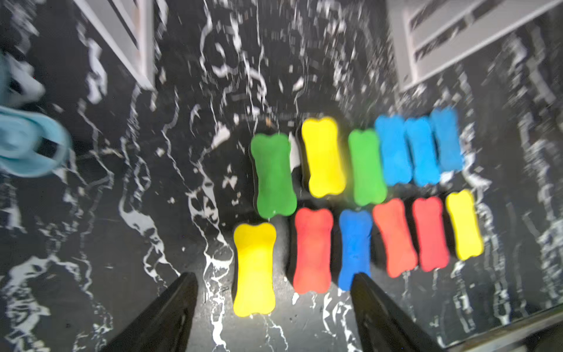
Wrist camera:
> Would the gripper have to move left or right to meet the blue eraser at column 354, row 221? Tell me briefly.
Right, I think.
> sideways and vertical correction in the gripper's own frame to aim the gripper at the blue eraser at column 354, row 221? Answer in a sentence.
Move 7.8 cm to the right and 4.0 cm down.
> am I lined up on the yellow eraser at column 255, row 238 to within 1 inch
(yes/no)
No
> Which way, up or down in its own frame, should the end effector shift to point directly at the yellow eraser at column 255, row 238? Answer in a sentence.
It's down in the gripper's frame.
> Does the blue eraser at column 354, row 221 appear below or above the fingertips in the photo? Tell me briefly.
The blue eraser at column 354, row 221 appears above the fingertips in the photo.
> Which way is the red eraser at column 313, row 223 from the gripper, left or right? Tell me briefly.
Easy: right.
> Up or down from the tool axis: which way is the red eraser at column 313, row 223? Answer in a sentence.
For pointing at the red eraser at column 313, row 223, the required vertical shift in the gripper frame is down.
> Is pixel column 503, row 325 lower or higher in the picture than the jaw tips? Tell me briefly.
In the picture, pixel column 503, row 325 appears lower than the jaw tips.
